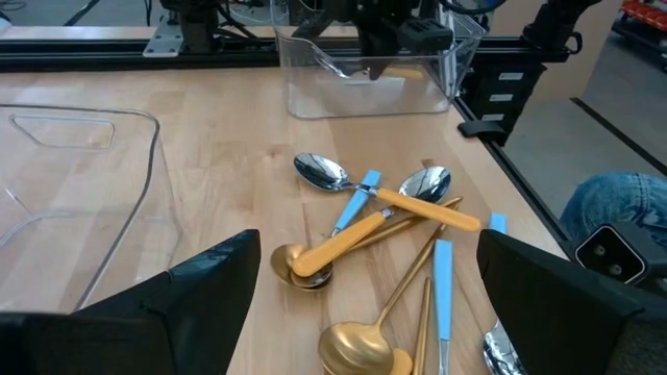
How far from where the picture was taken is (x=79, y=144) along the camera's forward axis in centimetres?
38.2

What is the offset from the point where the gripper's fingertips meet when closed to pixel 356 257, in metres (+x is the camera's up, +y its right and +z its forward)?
(-0.038, 0.008, 0.181)

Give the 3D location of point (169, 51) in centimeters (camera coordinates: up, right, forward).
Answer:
(21.4, -25.6, 51.5)

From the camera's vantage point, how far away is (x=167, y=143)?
39.2 cm

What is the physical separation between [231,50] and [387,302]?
18.46 inches

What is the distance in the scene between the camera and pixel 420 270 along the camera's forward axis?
28.6 cm

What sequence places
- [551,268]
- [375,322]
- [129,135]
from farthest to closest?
1. [129,135]
2. [375,322]
3. [551,268]

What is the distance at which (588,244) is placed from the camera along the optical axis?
27.8 cm

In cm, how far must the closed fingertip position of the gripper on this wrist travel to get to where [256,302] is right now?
17.7

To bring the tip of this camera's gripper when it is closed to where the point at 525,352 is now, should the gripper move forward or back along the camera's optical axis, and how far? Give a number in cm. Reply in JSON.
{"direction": "back", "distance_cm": 2.5}

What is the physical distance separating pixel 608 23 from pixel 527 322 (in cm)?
290.9

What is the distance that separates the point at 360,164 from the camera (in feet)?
1.254

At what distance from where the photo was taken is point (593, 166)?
1.771 m

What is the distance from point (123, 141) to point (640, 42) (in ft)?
13.666

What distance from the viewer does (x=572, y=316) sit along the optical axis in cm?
6.9

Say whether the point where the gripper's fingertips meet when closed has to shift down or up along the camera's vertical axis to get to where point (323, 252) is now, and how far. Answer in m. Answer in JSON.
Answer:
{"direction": "down", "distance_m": 0.030}

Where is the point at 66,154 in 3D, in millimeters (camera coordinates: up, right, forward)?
(40, -298, 369)

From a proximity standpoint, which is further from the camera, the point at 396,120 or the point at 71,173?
the point at 396,120

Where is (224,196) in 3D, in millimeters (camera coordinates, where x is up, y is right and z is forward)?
(-5, -111, 336)

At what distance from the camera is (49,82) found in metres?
0.476

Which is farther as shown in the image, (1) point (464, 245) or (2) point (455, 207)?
(2) point (455, 207)

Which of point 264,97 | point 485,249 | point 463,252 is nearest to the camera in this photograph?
point 485,249

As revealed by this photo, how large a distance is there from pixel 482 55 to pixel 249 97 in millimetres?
415

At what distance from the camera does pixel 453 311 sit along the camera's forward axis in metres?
0.259

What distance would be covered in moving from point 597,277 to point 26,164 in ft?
1.577

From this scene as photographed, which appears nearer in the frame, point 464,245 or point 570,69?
point 464,245

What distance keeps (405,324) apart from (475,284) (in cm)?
7.2
